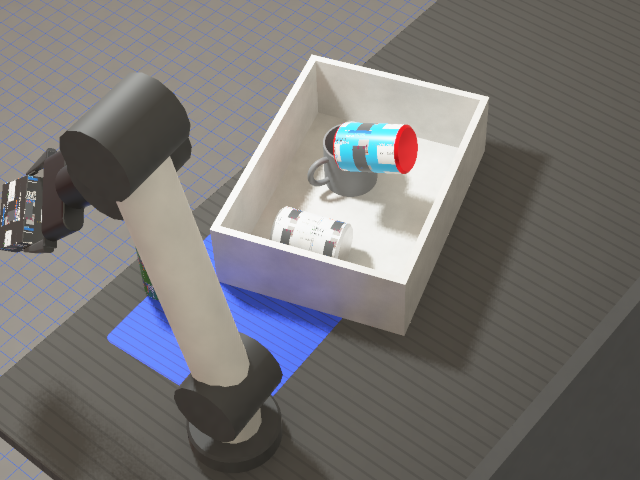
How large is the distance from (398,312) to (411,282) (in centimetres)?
5.0

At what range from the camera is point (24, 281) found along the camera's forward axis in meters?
3.189

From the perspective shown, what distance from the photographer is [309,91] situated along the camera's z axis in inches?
86.40

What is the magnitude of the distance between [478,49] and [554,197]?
14.40 inches

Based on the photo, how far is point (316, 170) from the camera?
2.185 m

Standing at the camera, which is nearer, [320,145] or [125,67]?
[320,145]

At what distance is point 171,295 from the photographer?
1.617 metres

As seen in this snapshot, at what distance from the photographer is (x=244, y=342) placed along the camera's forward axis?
1.766 metres

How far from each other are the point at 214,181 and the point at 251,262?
1.422 meters

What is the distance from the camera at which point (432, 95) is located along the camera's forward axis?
2141mm

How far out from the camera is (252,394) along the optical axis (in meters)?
1.744

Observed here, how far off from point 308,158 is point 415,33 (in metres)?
0.359

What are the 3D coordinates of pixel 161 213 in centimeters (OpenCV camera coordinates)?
(-18.0, -3.0, 153.4)

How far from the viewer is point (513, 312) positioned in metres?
1.989

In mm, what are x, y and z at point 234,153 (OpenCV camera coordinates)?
(-218, -221, 3439)

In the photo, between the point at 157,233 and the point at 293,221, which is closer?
the point at 157,233

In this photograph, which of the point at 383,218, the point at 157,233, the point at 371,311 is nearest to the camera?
the point at 157,233
